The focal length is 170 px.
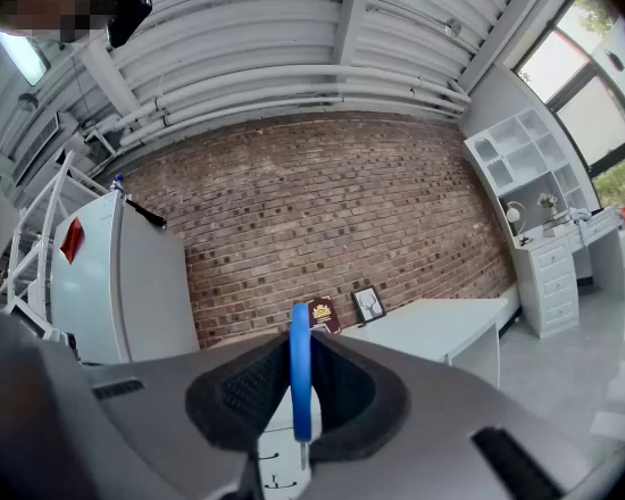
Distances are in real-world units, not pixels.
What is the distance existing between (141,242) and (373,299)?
4.107 feet

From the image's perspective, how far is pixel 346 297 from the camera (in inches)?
40.75

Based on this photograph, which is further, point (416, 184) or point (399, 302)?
point (416, 184)

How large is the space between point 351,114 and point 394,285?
1.715 metres

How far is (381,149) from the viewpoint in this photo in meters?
1.401

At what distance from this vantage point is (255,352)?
76mm

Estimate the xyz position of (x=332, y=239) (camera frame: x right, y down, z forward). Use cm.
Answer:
(13.1, -7.0, 111.7)

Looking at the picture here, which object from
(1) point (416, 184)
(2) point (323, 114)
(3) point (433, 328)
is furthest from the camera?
(2) point (323, 114)

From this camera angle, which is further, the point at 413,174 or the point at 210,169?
the point at 413,174

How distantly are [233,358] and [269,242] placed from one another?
1023mm

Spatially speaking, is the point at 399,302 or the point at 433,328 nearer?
the point at 433,328

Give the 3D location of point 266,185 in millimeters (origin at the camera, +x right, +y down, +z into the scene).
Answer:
(-327, -463, 1157)

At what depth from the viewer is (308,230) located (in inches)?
43.74

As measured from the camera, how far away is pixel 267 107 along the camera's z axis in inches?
48.76

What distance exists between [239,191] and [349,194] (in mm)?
801

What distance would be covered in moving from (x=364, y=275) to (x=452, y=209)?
3.777 feet

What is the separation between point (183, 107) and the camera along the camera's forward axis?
94.5 centimetres

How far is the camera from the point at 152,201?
101.8 cm

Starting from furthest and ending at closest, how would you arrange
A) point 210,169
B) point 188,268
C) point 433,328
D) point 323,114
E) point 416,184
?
point 323,114
point 416,184
point 210,169
point 188,268
point 433,328

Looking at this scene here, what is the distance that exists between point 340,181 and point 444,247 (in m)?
1.009

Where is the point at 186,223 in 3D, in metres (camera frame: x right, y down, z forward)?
(-0.875, -0.187, 1.017)

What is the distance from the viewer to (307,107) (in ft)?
4.716

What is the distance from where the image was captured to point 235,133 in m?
1.264
